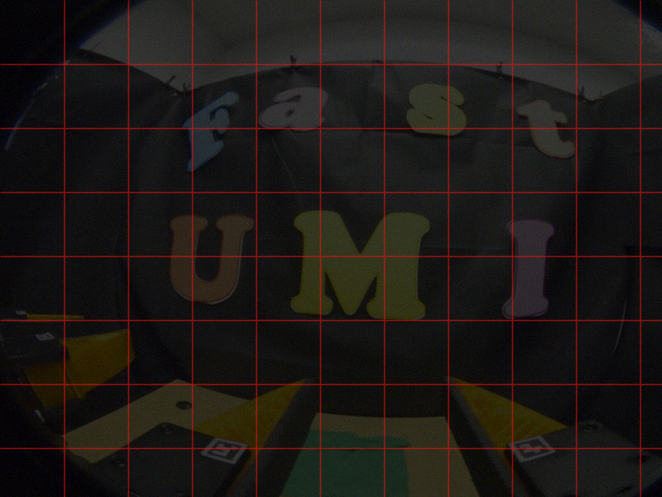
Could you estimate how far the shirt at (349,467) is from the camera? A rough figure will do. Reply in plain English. Looking through the camera, the shirt at (349,467) is about 16 inches away.
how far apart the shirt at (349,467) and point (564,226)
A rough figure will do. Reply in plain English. The straight-line distance between the shirt at (349,467) and point (564,226) is 36 inches.
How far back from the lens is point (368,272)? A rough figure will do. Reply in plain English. The distance from the camera to point (368,272) is 27 inches.
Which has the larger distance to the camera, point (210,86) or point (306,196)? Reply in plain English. Depth comparison of point (210,86) and point (306,196): the farther is point (210,86).
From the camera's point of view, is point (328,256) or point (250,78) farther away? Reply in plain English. Looking at point (250,78) and point (328,256), the one further back is point (250,78).
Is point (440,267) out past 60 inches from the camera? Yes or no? no
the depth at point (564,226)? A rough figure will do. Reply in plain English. Relative to the camera, point (564,226) sits at a depth of 22 inches.
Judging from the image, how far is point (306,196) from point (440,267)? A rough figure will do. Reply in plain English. The real-world distance between point (306,196) and point (440,267) is approximately 17 inches.
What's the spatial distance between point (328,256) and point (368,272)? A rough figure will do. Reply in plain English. The segment joining point (328,256) and point (368,272) has a length of 5 inches.
